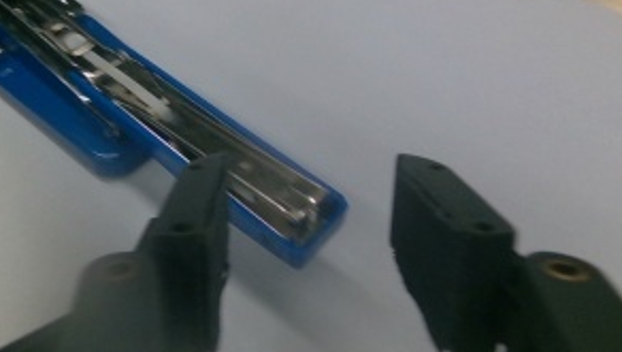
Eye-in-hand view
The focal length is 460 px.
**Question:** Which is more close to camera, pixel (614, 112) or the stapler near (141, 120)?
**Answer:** Pretty sure it's the stapler near (141, 120).

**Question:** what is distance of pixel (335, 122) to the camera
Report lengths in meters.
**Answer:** It's 0.204 m away.

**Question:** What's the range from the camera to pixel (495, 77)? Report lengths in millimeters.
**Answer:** Looks like 229 mm.

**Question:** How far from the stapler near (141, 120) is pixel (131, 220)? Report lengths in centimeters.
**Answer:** 3.9 cm or so.

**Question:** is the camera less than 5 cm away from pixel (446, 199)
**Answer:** no

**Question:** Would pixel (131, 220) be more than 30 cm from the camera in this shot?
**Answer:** no

